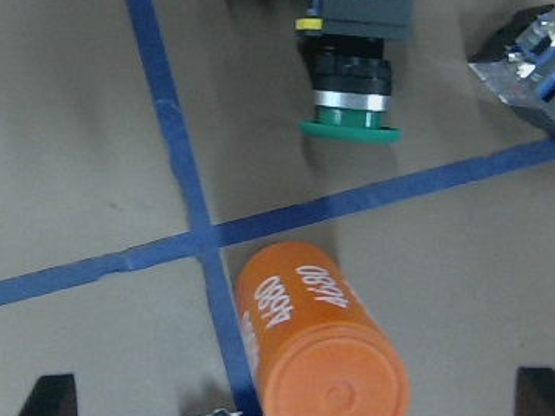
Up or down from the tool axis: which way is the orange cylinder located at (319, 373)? down
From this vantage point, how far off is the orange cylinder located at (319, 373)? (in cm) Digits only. 21.8
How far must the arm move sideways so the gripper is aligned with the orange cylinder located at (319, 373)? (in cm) 1.3 right
